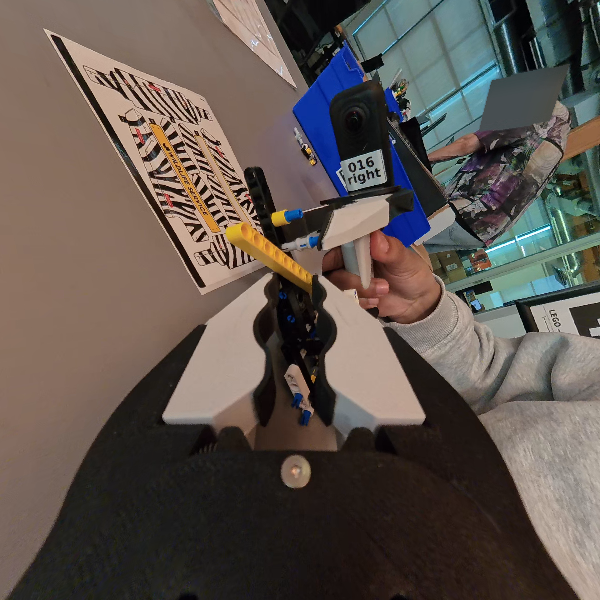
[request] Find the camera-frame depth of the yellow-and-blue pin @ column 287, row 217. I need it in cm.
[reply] It's about 13.1cm away.
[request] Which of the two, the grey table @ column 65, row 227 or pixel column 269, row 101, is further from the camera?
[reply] I think pixel column 269, row 101.
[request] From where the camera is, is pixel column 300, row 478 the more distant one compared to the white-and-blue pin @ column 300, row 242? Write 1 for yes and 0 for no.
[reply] 0
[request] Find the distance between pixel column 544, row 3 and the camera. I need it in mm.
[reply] The depth is 3221mm.
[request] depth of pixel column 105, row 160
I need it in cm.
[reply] I'd say 12.3cm.
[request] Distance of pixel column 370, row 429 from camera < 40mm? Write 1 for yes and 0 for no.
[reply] 0
